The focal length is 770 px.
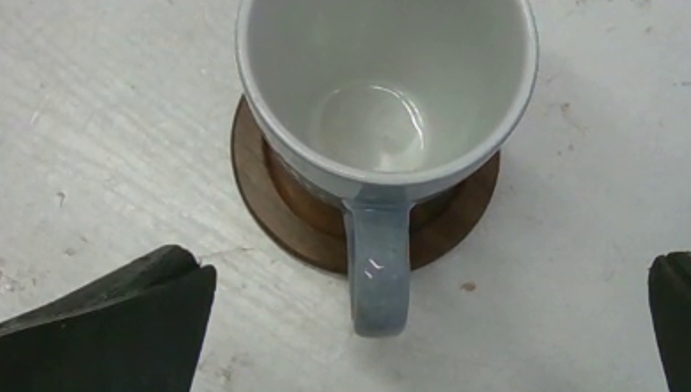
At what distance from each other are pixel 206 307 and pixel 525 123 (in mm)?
152

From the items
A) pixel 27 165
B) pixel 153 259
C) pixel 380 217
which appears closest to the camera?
pixel 153 259

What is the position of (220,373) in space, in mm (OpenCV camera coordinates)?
(-38, 55, 247)

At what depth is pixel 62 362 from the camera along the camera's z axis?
0.100 meters

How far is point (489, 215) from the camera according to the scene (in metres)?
0.261

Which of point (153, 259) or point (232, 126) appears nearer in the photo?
point (153, 259)

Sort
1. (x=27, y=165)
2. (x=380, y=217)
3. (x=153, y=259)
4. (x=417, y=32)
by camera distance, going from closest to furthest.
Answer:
(x=153, y=259), (x=380, y=217), (x=417, y=32), (x=27, y=165)

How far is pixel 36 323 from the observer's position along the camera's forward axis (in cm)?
10.8

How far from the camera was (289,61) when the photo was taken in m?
0.212

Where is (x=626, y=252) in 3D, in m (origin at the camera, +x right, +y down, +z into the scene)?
(0.098, 0.020, 0.259)

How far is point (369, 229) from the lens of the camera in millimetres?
183

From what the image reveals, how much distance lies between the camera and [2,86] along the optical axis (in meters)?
0.266

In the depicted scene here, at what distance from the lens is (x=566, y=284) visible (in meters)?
0.256

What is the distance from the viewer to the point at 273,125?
0.166m

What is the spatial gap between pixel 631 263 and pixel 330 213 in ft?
0.346

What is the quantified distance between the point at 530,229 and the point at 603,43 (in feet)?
0.257

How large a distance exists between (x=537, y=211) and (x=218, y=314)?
4.38 inches

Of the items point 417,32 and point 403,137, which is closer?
point 417,32

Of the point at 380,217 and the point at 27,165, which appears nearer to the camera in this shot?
the point at 380,217

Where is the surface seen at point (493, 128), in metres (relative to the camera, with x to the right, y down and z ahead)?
(0.033, -0.015, 0.170)

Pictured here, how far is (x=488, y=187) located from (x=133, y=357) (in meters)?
0.163

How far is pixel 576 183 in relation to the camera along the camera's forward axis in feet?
0.868
